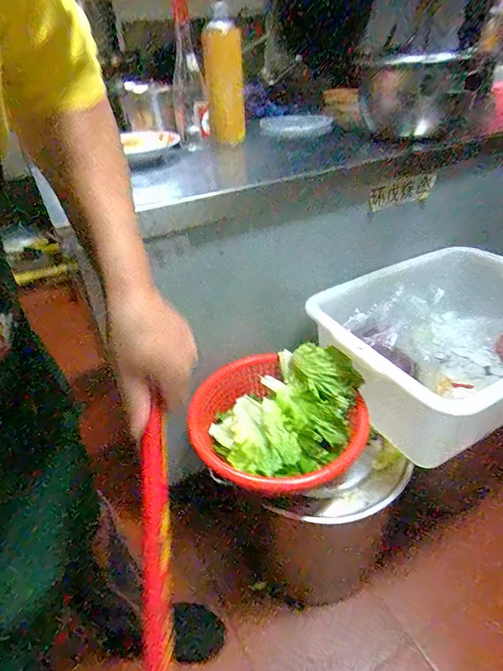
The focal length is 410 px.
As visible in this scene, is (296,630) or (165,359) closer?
(165,359)

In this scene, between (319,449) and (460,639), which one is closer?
(319,449)

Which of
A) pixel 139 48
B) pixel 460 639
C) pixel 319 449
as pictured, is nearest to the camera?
pixel 319 449

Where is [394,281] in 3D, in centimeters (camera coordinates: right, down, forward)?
(27.5, -10.4, 78.3)

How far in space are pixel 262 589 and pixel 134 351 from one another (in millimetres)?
716

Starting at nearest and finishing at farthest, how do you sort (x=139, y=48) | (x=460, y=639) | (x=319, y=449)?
1. (x=319, y=449)
2. (x=460, y=639)
3. (x=139, y=48)

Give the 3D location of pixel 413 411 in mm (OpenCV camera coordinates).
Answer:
(315, 148, 789)

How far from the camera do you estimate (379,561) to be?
0.804 metres

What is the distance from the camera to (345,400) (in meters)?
0.685

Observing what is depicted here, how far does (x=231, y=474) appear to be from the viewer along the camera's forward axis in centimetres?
60.2

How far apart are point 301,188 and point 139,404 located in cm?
56.1

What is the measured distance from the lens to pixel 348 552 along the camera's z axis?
81.7 centimetres

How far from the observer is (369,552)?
0.811 meters

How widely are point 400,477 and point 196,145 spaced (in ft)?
2.438

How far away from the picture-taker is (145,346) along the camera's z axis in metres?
0.321

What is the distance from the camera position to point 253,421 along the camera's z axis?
0.714 m

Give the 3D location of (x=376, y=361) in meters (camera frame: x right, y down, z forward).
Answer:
(0.189, 0.039, 0.617)

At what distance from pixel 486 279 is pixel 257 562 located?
2.450 ft

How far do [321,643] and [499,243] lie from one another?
0.841 meters

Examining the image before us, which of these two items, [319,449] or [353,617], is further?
[353,617]

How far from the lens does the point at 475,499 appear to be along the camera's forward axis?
0.774 metres

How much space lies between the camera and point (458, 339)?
87.1cm

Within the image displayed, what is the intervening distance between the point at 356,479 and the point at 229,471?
0.232 m
